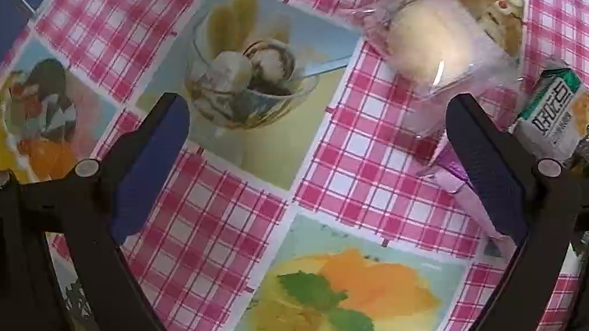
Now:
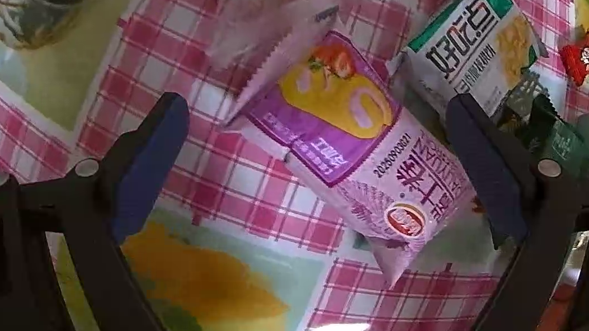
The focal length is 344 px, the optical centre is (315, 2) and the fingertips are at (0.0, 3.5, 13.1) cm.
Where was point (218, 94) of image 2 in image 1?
[402, 156]
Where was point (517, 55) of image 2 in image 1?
[585, 116]
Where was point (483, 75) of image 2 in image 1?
[564, 131]
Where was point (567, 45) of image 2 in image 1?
out of view
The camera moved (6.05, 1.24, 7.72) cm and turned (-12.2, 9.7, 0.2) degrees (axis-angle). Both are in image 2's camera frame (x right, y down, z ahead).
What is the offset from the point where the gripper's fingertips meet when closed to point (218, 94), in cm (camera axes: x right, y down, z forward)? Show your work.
Same point in image 1: (402, 156)
Lens distortion: too large to triangulate
Estimated depth ~ 13.7 cm
Right of the camera ~ -4.1 cm
Down from the camera ~ 3.9 cm
From the fingertips = (right, down, depth) - fingertips = (-4.1, 3.9, 13.7) - (0.0, 3.5, 13.1) = (-4.1, 0.4, 0.6) cm
Would the fingertips close on that exact spot? maybe
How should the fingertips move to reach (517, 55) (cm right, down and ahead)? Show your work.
Same point in image 1: (585, 116)
Lens distortion: too large to triangulate
Estimated depth ~ 14.1 cm
Right of the camera ~ 9.5 cm
Down from the camera ~ 2.5 cm
From the fingertips = (right, down, depth) - fingertips = (9.5, 2.5, 14.1) - (0.0, 3.5, 13.1) = (9.5, -1.0, 1.0) cm
Would the fingertips close on that exact spot? no
